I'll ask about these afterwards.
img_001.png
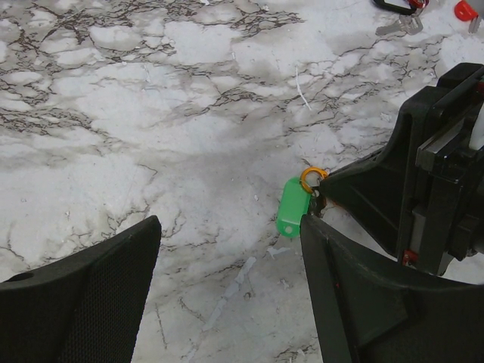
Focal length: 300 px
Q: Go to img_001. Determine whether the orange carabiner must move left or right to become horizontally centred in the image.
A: left
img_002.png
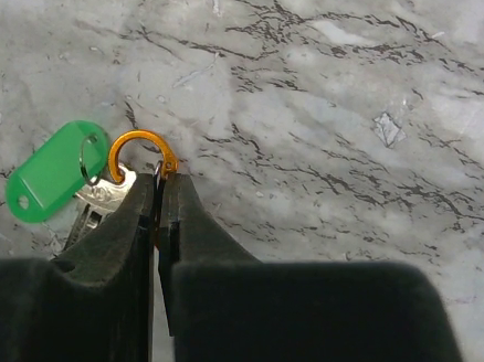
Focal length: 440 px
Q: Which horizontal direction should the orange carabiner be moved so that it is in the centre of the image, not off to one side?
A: right
